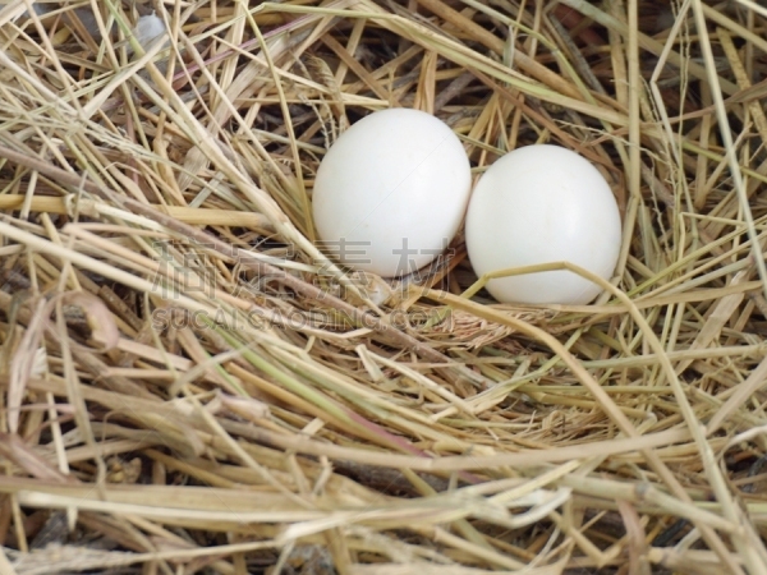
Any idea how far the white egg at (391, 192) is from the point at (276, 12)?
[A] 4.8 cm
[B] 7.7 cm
[B] 7.7 cm
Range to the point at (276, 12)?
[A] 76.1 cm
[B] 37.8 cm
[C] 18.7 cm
[B] 37.8 cm
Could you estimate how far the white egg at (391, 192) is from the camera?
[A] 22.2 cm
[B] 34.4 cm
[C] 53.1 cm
[B] 34.4 cm
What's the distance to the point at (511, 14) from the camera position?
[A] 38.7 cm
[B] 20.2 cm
[A] 38.7 cm
